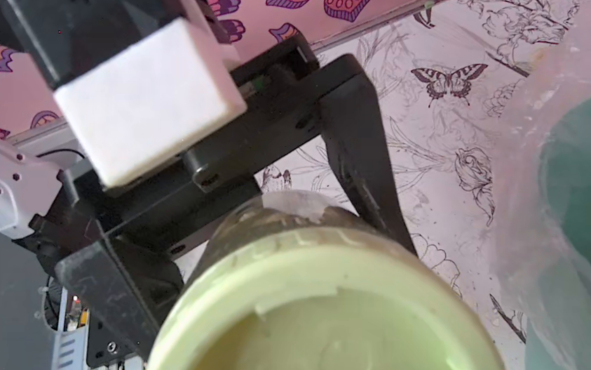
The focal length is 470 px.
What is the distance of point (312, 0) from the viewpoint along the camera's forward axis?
711mm

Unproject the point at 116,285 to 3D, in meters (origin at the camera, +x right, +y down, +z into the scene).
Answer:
(-0.062, 0.032, 0.165)

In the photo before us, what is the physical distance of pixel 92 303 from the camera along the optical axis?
0.169 meters

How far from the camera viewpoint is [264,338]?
0.323ft

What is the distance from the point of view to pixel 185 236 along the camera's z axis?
18.0 cm

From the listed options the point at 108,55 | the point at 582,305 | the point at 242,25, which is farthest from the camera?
the point at 242,25

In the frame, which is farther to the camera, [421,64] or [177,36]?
[421,64]

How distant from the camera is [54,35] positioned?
0.089 m

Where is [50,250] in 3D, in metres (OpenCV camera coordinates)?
(-0.230, 0.056, 0.452)

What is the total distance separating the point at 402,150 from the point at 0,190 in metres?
0.406

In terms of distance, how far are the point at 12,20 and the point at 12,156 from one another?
15.48 inches

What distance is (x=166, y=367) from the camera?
0.090m

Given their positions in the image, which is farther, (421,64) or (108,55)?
(421,64)

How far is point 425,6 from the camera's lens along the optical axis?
691mm

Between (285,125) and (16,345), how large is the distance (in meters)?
0.543

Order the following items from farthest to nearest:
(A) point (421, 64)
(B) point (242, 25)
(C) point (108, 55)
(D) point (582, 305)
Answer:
(B) point (242, 25), (A) point (421, 64), (D) point (582, 305), (C) point (108, 55)

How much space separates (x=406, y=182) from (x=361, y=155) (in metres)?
0.367

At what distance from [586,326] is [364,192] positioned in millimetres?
88

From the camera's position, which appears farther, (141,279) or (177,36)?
(141,279)

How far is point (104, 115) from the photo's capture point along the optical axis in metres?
0.092

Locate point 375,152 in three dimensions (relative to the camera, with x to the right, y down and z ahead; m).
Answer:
(0.029, -0.011, 0.170)

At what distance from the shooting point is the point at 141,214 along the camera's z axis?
0.552 feet

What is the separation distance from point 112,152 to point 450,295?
0.233 feet
